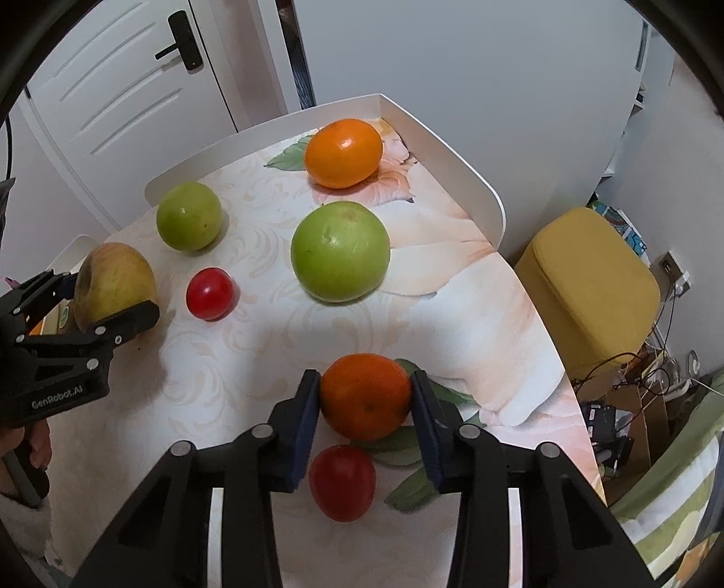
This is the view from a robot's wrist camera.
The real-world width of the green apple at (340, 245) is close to 49 mm.
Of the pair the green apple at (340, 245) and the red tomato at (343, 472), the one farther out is the green apple.
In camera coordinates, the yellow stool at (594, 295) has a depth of 465 mm.
